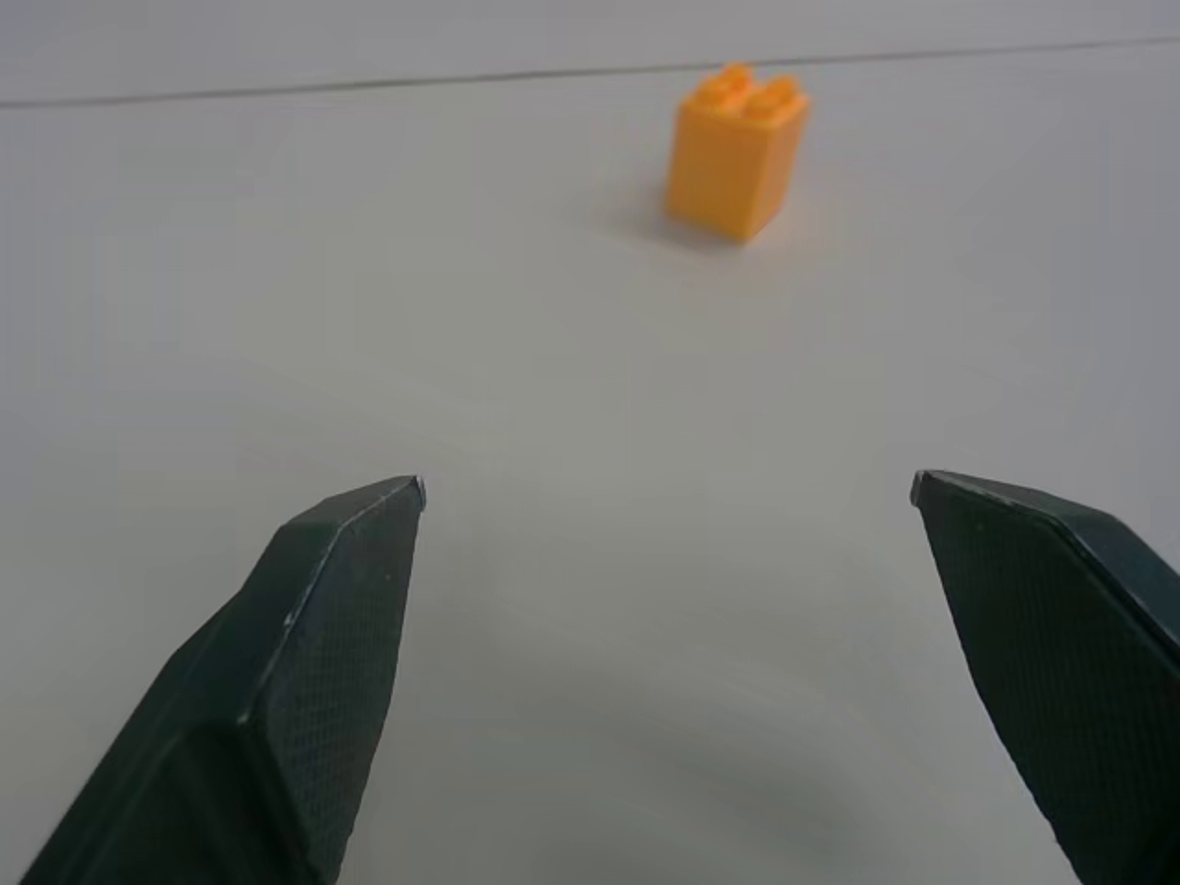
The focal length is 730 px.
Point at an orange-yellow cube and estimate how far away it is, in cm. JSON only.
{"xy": [740, 128], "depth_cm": 20.3}
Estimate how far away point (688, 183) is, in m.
0.22
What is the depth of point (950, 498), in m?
0.09
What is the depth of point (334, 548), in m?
0.07
